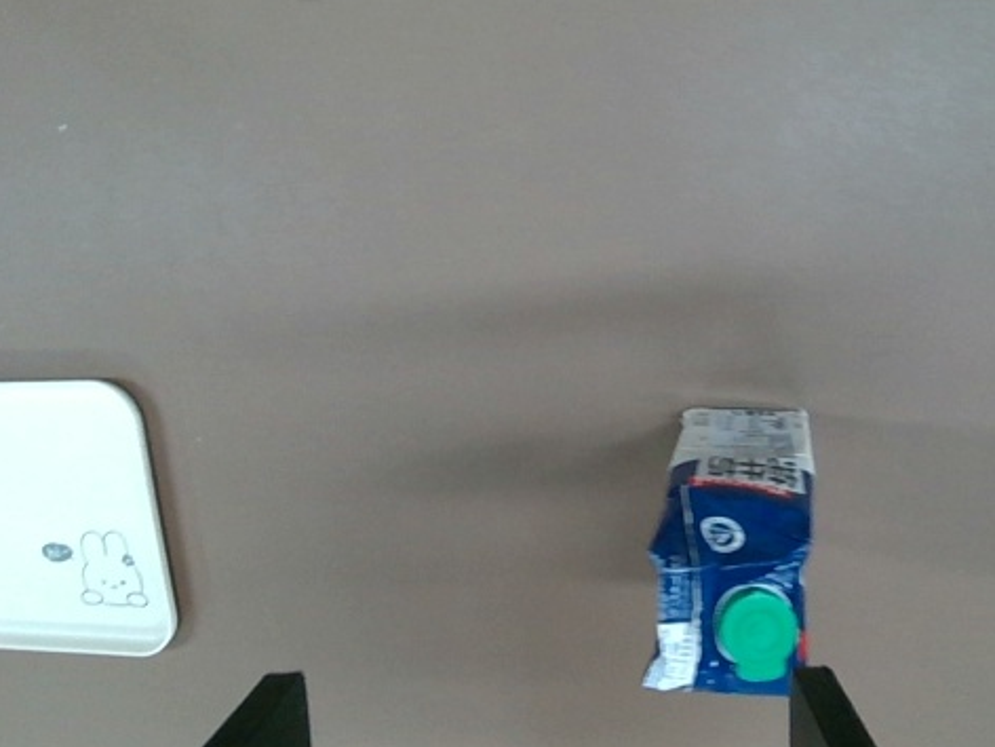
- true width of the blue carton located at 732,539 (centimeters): 6.4
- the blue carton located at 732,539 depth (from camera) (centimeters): 34.2
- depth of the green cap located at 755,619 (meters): 0.327
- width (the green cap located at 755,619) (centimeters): 3.2
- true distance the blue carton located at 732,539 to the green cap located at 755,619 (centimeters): 3.4
